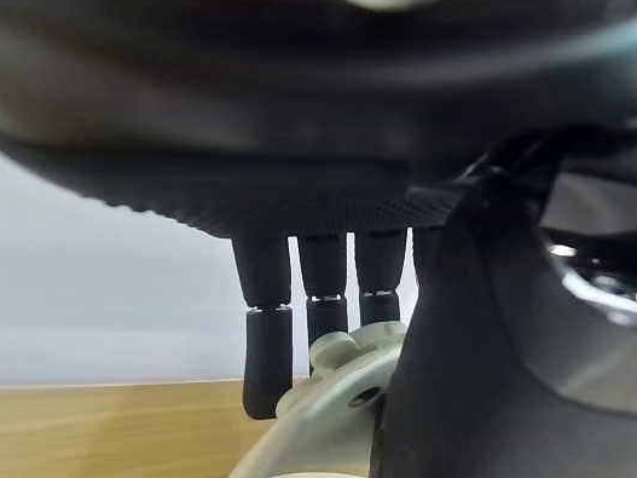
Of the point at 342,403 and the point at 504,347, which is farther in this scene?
the point at 342,403

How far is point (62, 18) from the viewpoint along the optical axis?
0.05 metres

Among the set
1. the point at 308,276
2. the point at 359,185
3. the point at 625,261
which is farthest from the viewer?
the point at 308,276

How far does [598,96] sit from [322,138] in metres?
0.04

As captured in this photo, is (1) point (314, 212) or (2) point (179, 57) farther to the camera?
(1) point (314, 212)

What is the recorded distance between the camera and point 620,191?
48 mm

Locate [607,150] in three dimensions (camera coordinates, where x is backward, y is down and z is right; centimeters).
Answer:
(-4.8, -1.2, 4.0)

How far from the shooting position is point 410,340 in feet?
0.23

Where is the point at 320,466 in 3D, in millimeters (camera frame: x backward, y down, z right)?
(-110, 71, 1)

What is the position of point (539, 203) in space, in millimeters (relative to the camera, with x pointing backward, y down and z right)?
(-50, -5, 31)

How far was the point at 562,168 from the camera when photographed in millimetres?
49

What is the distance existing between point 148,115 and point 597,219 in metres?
0.07

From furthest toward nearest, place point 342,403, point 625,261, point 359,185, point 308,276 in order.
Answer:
point 308,276
point 342,403
point 359,185
point 625,261

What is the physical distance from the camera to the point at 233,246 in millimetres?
130

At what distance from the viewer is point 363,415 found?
0.11 meters

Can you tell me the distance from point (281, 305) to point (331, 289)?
0.82 inches

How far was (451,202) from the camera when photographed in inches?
2.84

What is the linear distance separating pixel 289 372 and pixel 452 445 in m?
0.09

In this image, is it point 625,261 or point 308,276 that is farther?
point 308,276

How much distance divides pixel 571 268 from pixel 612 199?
1.3cm

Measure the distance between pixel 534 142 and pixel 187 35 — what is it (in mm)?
49

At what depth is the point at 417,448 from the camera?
66 mm

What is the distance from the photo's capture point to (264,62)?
0.169 ft
